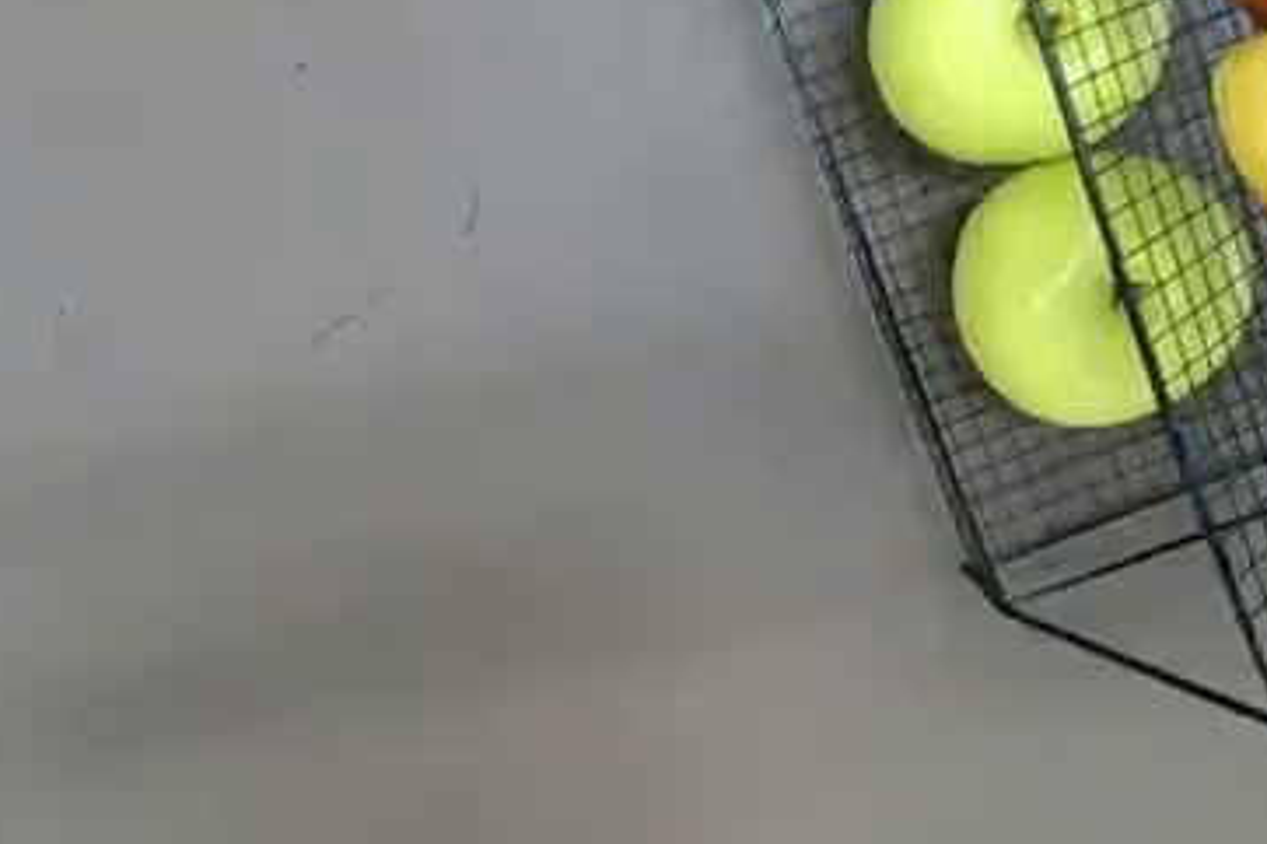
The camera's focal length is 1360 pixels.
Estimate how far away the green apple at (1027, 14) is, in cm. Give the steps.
Actual size: about 10.6 cm
Edges: (873, 14), (1170, 14)
Apparent size = 1170 - 873 = 297 px
Depth = focal length * actual size / apparent size = 1360 * 10.6 / 297 = 48.5 cm
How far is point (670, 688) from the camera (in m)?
0.630
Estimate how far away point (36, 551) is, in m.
0.626
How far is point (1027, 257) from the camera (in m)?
0.512
